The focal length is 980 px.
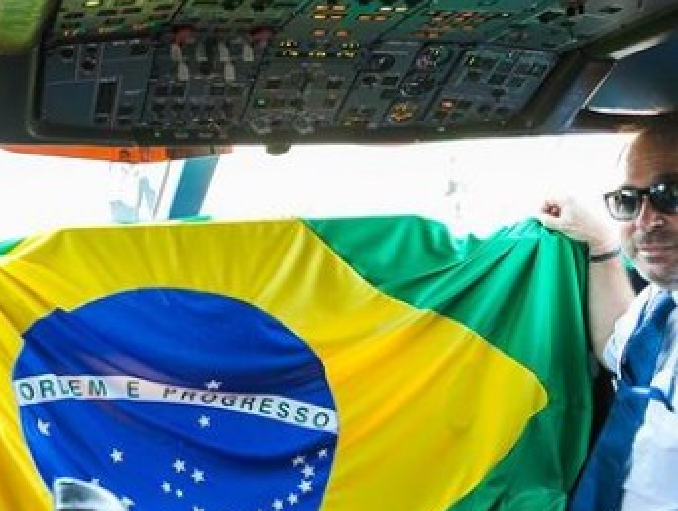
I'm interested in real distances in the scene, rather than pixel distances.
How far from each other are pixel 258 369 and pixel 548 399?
84 centimetres

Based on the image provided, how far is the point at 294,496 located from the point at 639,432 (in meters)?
0.92

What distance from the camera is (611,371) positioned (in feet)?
9.48

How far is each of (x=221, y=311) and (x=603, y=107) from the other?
117cm

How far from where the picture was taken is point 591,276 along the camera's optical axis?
9.89ft

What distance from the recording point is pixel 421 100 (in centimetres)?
231

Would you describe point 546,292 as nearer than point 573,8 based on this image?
No

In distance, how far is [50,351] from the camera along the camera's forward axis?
8.65 feet

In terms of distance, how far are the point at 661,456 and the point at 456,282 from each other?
84cm

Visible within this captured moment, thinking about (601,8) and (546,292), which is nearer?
(601,8)

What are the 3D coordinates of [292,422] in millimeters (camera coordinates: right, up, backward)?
(-134, -483, -2797)

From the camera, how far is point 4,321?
2.61 metres

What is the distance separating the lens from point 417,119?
2387 millimetres

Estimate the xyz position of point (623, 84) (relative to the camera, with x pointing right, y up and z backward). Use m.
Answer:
(0.71, 0.43, -2.62)

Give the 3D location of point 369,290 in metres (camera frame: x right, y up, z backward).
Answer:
(0.09, -0.11, -2.99)

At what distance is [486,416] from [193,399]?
857 mm

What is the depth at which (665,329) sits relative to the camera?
2608mm

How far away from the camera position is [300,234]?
9.81 feet

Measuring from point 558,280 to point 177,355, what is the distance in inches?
45.1

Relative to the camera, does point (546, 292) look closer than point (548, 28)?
No

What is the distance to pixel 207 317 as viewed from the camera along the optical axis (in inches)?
111
